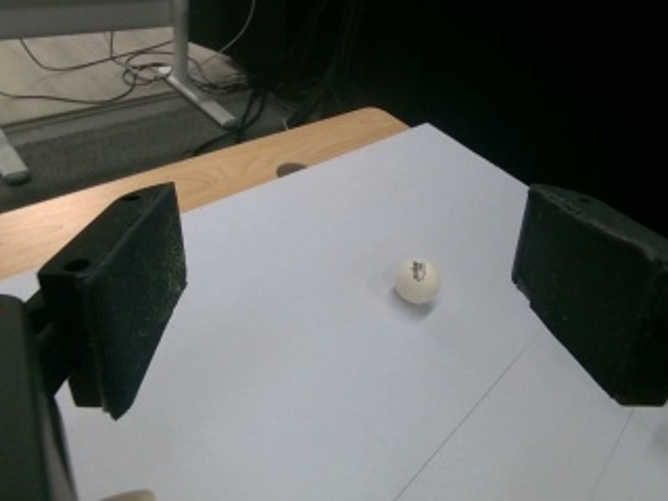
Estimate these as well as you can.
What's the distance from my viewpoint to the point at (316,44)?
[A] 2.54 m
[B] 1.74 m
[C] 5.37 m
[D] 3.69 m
B
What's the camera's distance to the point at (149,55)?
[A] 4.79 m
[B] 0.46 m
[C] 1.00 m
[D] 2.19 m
D
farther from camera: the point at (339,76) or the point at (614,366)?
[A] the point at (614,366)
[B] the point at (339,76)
B
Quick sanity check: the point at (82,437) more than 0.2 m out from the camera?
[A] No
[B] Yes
B
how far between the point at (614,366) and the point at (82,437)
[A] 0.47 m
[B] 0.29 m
B
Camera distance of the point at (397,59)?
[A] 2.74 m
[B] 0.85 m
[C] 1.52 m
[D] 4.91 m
C
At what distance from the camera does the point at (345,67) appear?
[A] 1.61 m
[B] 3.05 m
A
